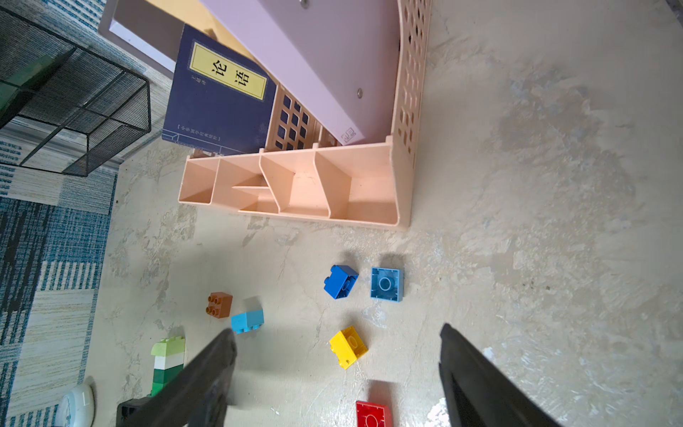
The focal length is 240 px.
Of the point at (x=174, y=158) and the point at (x=380, y=57), the one farther from the camera is the point at (x=174, y=158).
In camera coordinates, the point at (x=183, y=230) has a depth of five hundred eight millimetres.
The vector from the point at (x=370, y=283) to the point at (x=279, y=354) has a length of one hundred seventy-seven millimetres.
Given the point at (x=587, y=385) and the point at (x=279, y=354), the farther one from the lens is the point at (x=279, y=354).
The camera depth at the point at (x=370, y=283) is two hundred sixty-eight millimetres.
